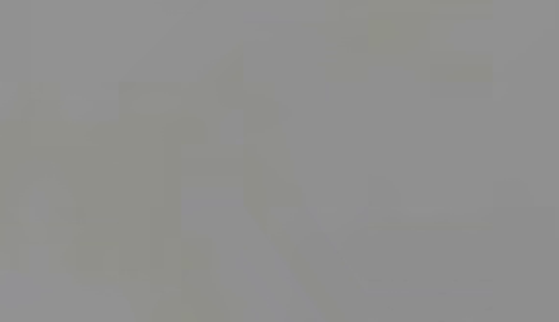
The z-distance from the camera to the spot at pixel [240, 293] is 60.2 cm.
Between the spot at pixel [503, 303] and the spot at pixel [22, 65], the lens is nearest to the spot at pixel [503, 303].
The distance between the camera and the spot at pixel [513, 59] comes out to 55.5 cm.
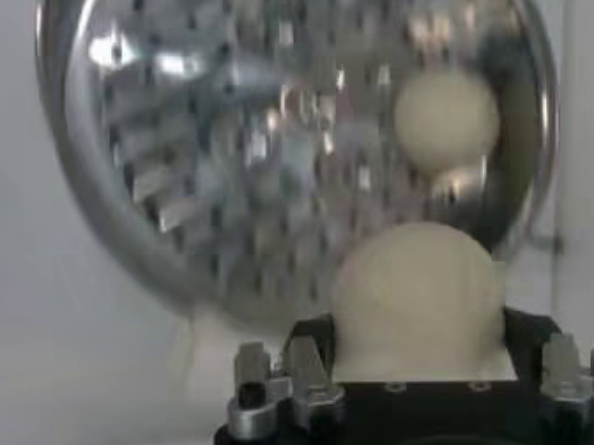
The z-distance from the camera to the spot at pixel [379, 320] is 21.1 cm.
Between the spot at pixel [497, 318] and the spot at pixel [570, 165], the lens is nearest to the spot at pixel [497, 318].
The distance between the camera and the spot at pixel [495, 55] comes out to 39.1 cm.
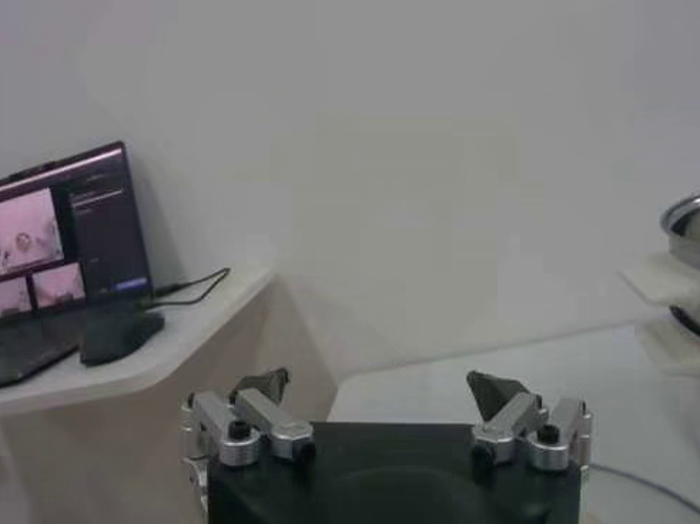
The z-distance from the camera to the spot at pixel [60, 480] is 95.9 cm.
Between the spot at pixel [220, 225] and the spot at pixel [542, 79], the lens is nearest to the spot at pixel [542, 79].
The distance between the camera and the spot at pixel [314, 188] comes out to 71.7 cm.
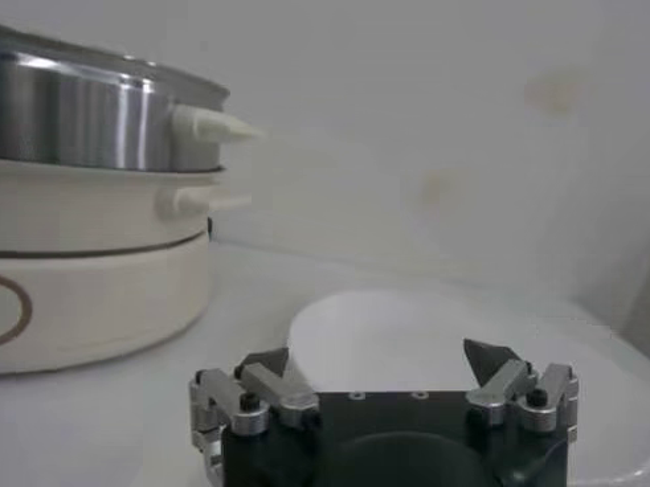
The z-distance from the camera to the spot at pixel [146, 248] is 34.1 cm.
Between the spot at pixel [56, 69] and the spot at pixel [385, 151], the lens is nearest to the spot at pixel [56, 69].
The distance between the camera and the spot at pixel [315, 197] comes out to 71.5 cm.
